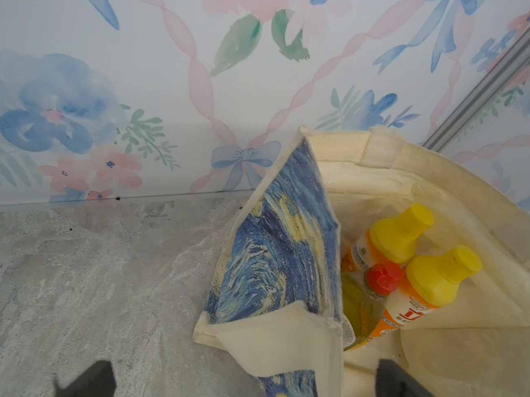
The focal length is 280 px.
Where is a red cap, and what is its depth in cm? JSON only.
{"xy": [383, 276], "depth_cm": 27.9}
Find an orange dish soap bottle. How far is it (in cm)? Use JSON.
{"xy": [427, 289], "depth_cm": 29.0}
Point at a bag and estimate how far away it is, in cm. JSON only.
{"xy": [523, 357], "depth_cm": 29.1}
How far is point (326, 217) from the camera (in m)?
0.21
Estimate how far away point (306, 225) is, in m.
0.24
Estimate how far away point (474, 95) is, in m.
0.63
